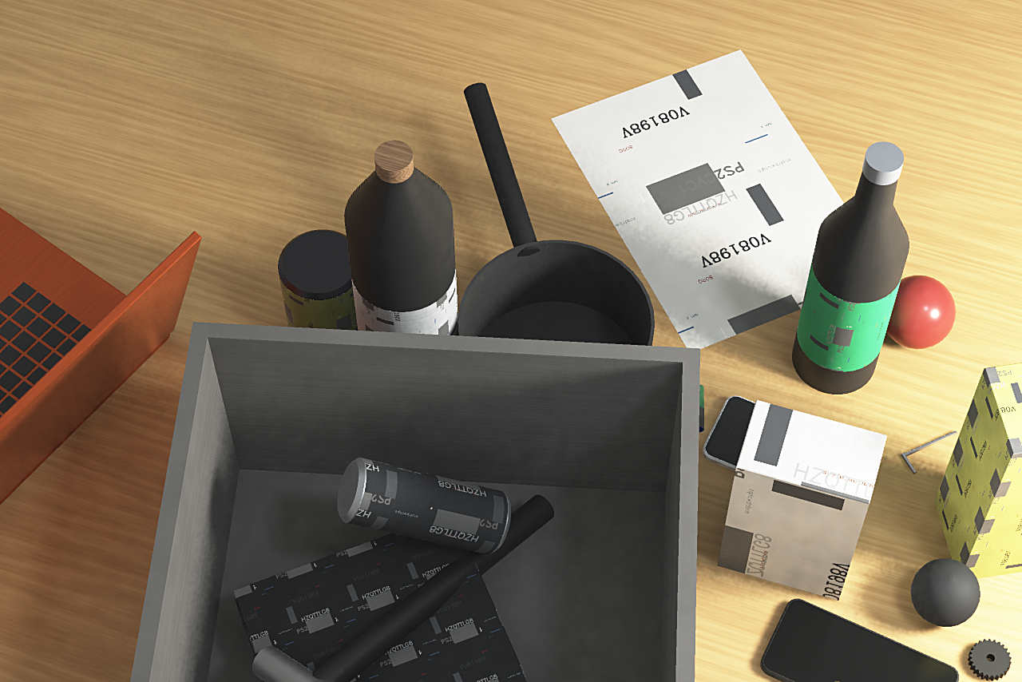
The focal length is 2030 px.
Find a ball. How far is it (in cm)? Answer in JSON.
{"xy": [945, 592], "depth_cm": 165.8}
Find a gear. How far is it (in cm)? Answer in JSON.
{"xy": [992, 653], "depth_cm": 167.8}
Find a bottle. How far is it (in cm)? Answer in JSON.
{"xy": [402, 248], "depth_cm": 161.4}
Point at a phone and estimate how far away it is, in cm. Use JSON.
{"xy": [842, 652], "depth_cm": 168.0}
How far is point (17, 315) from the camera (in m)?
1.853
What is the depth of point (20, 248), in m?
1.893
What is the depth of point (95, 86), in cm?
201.1
